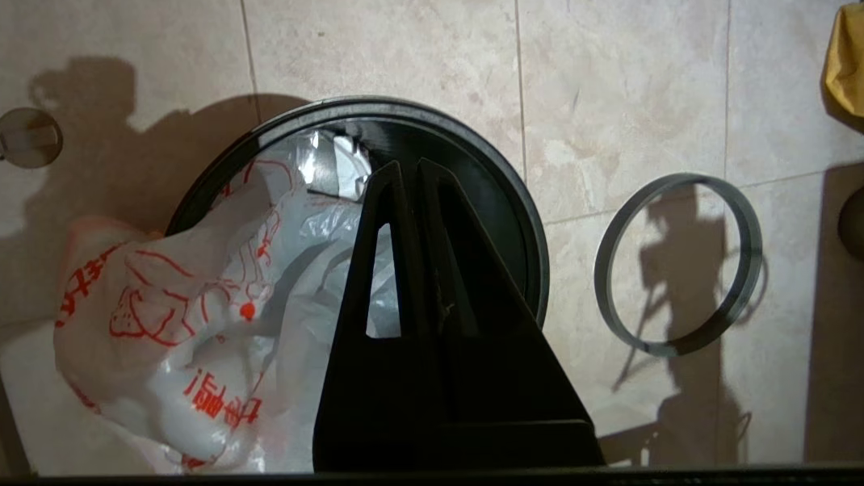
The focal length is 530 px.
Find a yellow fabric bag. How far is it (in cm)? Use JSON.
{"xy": [853, 52], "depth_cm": 69.8}
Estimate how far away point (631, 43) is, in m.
0.644
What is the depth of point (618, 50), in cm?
64.1
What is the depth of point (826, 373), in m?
0.834
